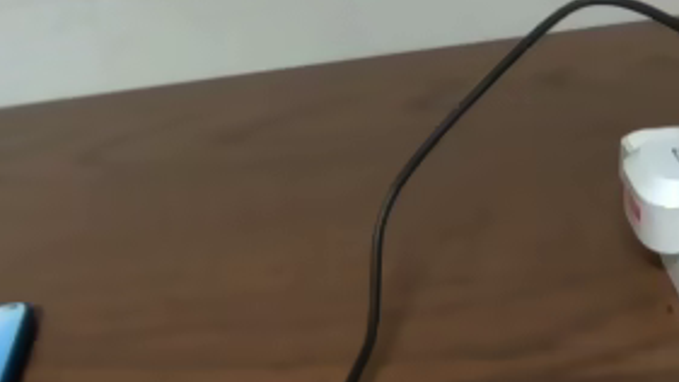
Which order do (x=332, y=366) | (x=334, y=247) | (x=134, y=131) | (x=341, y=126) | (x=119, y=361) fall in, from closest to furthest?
(x=332, y=366)
(x=119, y=361)
(x=334, y=247)
(x=341, y=126)
(x=134, y=131)

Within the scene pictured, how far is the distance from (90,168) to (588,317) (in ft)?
1.158

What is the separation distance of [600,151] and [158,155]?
29.2 centimetres

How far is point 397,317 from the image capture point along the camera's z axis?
365mm

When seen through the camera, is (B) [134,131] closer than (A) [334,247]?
No

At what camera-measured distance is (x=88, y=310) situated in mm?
411

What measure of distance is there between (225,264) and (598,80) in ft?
0.915

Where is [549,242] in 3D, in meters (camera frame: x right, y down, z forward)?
(0.106, 0.026, 0.390)

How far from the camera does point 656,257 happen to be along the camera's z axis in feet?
1.197

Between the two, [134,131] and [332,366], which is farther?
[134,131]

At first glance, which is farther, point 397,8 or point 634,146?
point 397,8

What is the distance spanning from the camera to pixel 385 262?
1.323 feet

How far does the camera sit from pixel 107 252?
45.4 centimetres

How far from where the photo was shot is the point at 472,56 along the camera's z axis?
1.939ft

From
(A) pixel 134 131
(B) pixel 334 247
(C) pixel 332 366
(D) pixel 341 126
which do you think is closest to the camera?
(C) pixel 332 366

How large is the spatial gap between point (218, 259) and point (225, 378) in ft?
0.298

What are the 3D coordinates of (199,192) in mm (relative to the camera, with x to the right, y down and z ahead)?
(-86, 0, 494)

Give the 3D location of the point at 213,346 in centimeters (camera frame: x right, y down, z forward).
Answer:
(-5.8, 7.2, 37.2)

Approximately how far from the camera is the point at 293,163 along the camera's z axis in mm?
502

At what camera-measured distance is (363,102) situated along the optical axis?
559 mm

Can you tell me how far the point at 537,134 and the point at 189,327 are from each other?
0.237 m

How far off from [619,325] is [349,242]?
14.7cm

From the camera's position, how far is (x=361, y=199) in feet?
1.485
